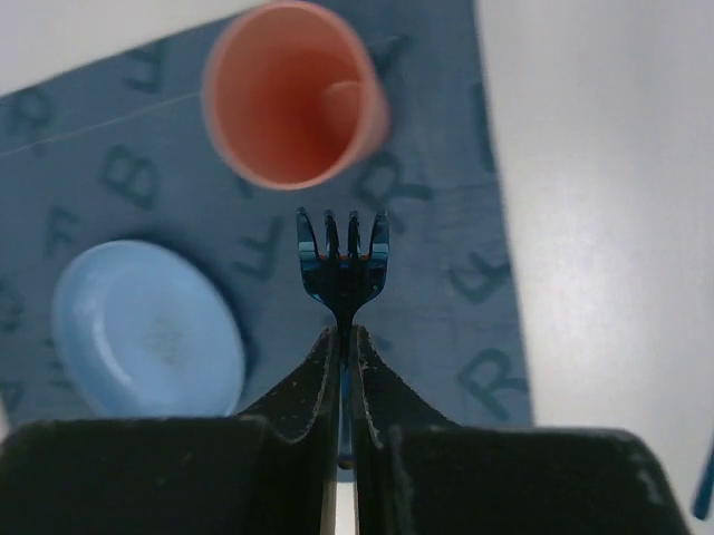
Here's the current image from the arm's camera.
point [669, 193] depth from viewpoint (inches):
11.5
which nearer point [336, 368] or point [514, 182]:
point [336, 368]
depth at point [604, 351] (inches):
12.9
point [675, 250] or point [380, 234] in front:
point [380, 234]
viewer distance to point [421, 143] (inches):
12.7
